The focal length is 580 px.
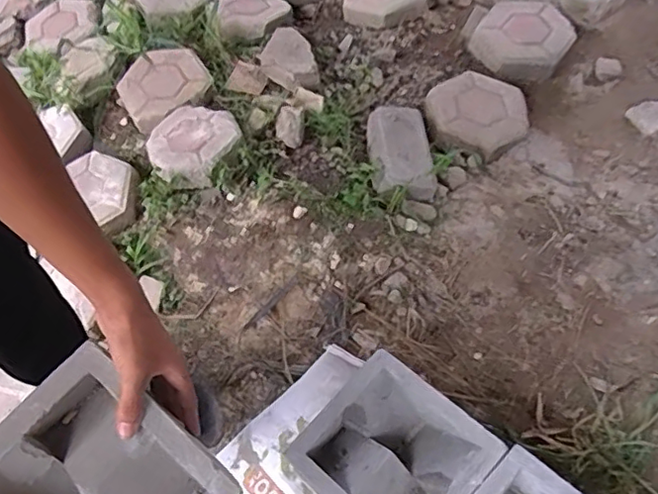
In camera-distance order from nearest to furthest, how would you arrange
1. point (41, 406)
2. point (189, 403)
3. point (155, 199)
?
point (41, 406) → point (189, 403) → point (155, 199)

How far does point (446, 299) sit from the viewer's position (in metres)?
1.042

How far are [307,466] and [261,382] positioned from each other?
0.282 meters

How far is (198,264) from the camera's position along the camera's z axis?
1.106 meters

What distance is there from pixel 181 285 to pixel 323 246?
0.284 meters

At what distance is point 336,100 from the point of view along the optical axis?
4.420 feet

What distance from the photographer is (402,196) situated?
1.123m

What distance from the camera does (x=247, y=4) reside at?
1482mm

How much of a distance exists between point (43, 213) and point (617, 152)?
122.3 centimetres

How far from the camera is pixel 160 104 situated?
1.258 metres

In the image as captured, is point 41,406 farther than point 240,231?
No

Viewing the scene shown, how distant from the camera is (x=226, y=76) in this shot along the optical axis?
1.327 meters

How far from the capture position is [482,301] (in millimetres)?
1039

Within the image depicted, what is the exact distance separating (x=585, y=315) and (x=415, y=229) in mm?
325

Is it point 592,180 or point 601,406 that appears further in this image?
point 592,180

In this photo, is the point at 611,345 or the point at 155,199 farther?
the point at 155,199

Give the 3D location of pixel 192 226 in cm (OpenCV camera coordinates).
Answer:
(-27.4, -4.1, 113.2)

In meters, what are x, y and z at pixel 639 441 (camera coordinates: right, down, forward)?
(0.448, 0.287, 0.892)

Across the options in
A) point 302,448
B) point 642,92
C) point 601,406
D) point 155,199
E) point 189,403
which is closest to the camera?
point 189,403

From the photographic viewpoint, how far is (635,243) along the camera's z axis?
117.8 cm

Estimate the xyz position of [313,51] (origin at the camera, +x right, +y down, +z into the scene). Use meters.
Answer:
(-0.045, -0.454, 1.413)

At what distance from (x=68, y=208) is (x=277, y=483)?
2.056 ft

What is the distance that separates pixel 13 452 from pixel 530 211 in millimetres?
1019
